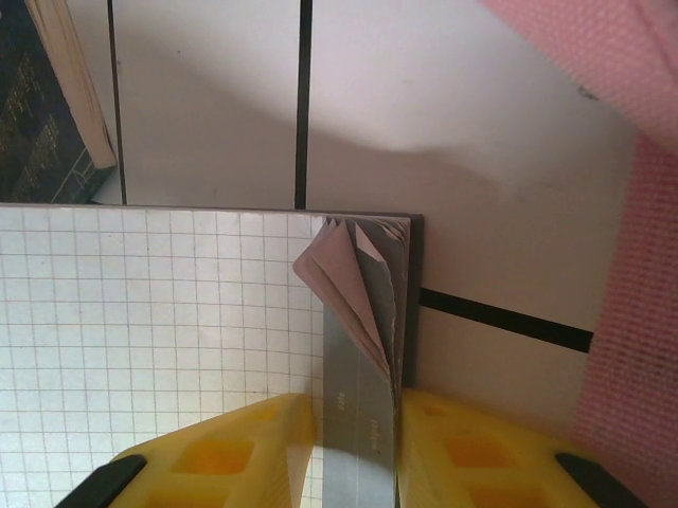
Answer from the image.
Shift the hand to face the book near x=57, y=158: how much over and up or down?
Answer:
12.4 cm left and 3.1 cm up
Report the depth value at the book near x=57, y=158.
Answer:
About 17.9 cm
